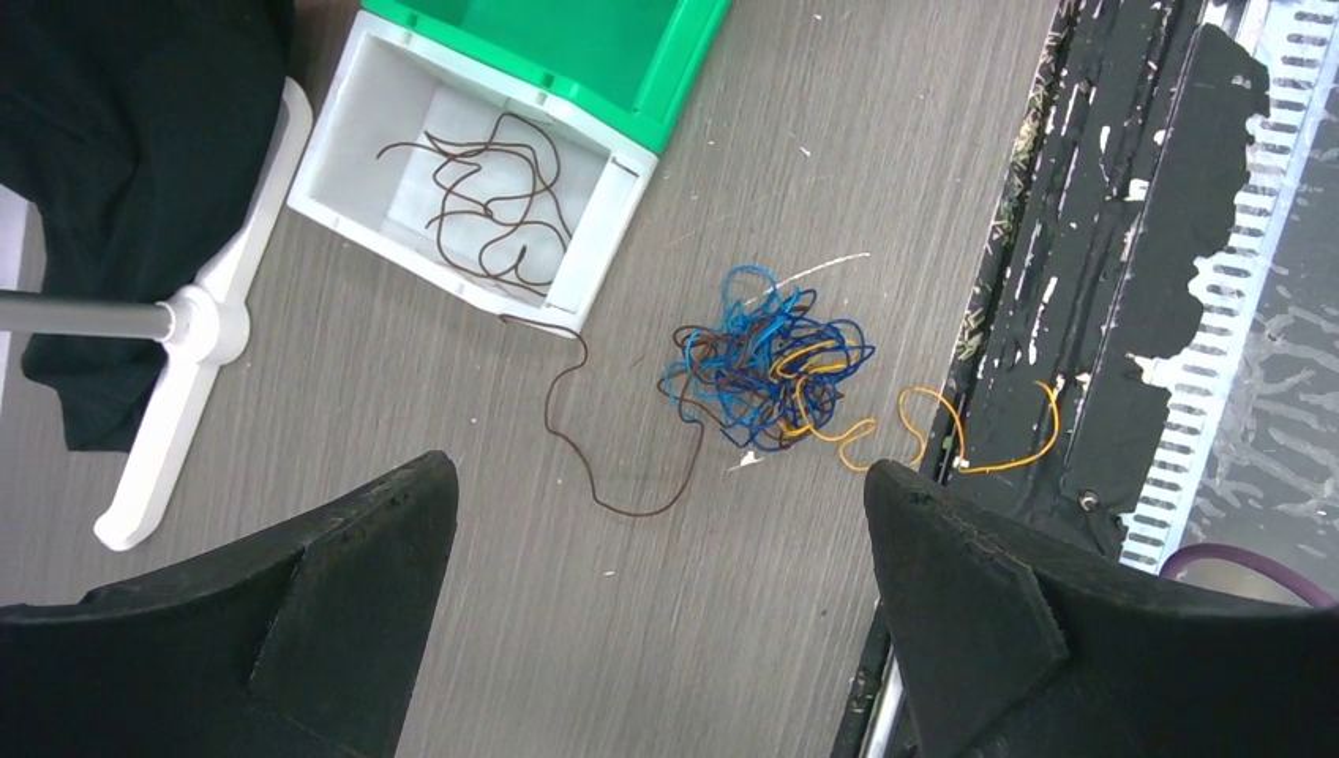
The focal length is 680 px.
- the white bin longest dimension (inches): 7.3
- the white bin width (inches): 4.7
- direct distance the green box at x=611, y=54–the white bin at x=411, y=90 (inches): 5.1
